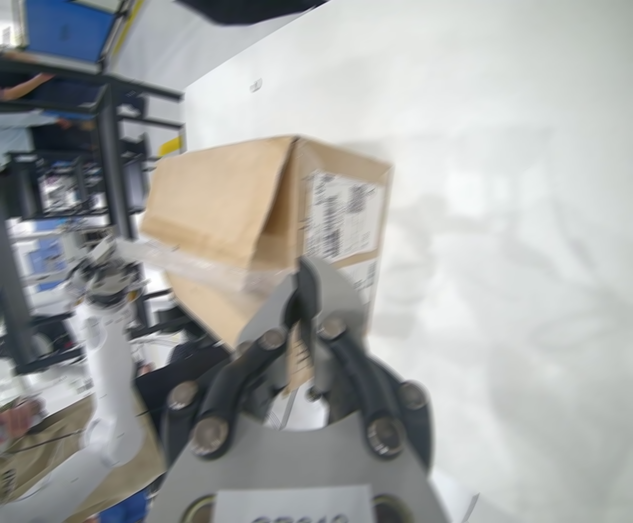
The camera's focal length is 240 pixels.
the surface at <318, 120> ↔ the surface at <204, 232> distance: 24 cm
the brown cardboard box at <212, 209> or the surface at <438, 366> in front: the brown cardboard box at <212, 209>
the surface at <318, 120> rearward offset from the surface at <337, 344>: 26 cm
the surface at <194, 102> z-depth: 59 cm
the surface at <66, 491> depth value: 39 cm
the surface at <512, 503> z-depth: 25 cm
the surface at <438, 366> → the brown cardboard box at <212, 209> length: 31 cm
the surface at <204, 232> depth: 23 cm
